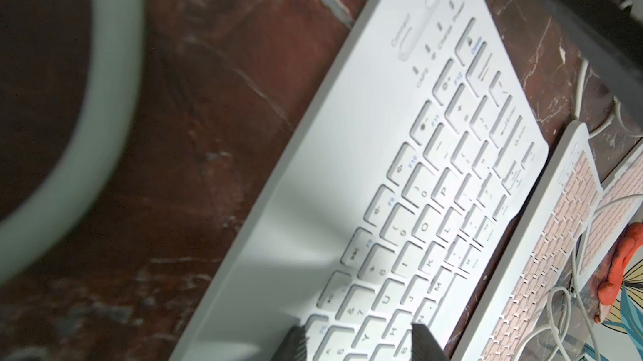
The left-right offset of the keyboard seen at x=567, y=195 with respect to the end effector is 0.166 m to the right.
Ignoring sideways offset, the keyboard seen at x=567, y=195 is ahead of the fingertips along the tool axis by 0.129 m.
